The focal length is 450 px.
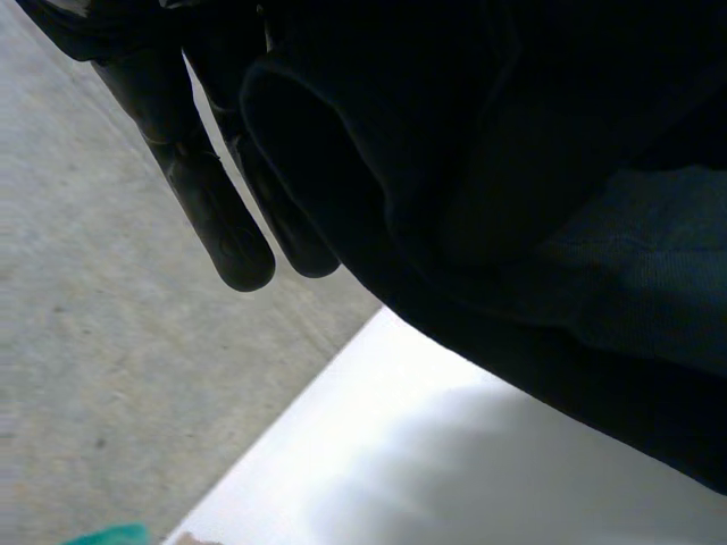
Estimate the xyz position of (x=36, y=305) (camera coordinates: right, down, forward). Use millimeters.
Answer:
(-284, 26, 382)

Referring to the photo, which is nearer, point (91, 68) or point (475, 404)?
point (475, 404)

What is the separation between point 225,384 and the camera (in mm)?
436

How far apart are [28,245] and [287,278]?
0.768 feet

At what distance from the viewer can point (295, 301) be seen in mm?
482

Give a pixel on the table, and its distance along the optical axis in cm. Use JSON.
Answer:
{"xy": [454, 455], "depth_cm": 18.7}

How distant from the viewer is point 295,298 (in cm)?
48.2

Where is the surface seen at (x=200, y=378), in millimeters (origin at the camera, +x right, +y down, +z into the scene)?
(-158, 98, 427)

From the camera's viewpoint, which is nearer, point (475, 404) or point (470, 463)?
point (470, 463)

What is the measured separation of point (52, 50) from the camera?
1.398 ft

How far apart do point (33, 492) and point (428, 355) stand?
34.0cm

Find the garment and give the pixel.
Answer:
(511, 170)

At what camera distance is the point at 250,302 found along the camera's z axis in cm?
46.1

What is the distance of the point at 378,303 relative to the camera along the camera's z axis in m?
0.52

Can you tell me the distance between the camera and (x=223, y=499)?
1.198 ft

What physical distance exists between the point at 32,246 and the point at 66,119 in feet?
0.42

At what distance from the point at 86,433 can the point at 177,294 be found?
0.14 m

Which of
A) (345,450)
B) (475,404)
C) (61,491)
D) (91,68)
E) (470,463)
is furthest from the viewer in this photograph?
(91,68)

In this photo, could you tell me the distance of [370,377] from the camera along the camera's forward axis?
13.50 inches
